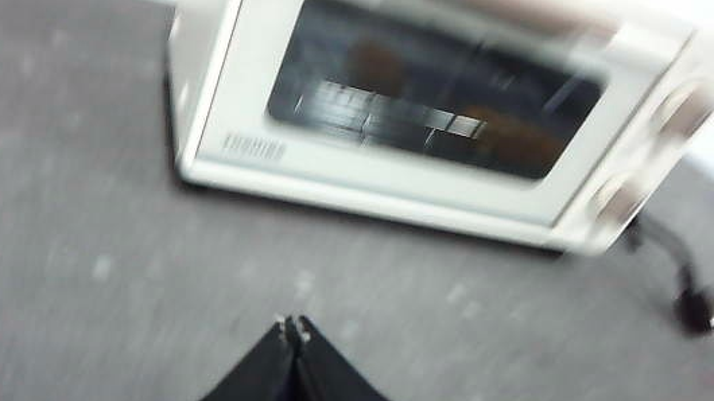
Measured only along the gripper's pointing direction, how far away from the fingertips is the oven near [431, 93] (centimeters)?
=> 28.6 cm.
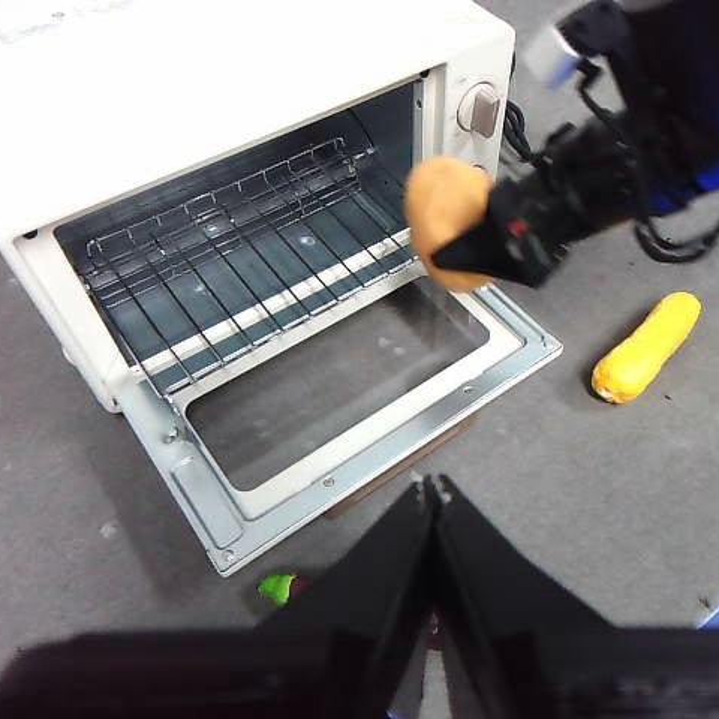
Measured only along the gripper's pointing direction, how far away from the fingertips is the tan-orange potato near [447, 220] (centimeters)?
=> 30.6 cm.
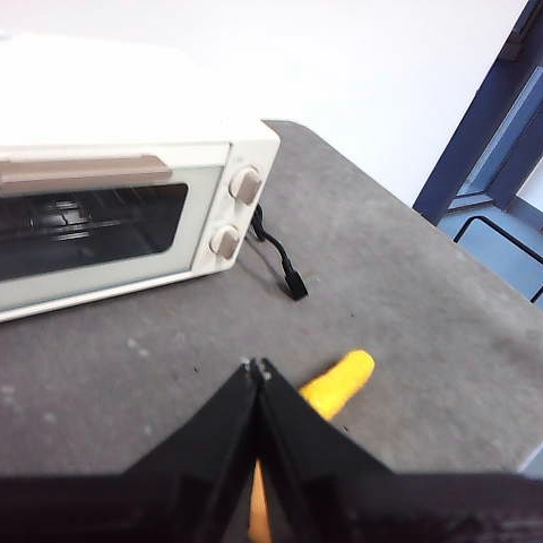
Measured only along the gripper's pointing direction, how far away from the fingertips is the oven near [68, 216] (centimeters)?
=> 31.0 cm.
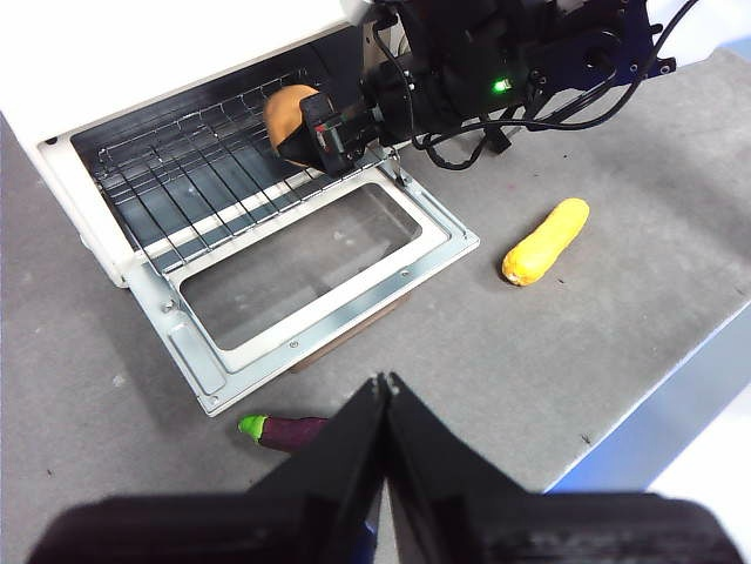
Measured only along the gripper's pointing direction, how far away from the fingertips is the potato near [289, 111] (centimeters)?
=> 36.6 cm.
